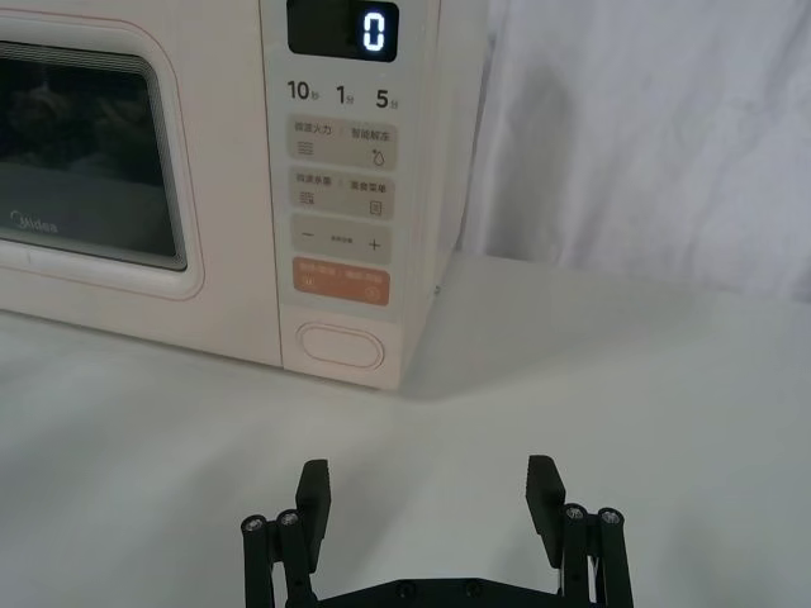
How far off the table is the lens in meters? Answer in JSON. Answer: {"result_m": 0.230}
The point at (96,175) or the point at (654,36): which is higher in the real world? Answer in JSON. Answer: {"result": "point at (654,36)"}
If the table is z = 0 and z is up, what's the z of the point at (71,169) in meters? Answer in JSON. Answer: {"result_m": 0.129}
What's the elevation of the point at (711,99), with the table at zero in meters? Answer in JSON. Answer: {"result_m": 0.172}
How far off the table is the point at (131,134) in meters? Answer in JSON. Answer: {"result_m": 0.156}
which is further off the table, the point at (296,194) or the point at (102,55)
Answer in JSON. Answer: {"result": "point at (102,55)"}
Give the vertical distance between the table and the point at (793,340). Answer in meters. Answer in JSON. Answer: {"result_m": 0.000}
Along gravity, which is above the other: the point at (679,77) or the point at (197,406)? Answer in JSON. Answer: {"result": "point at (679,77)"}
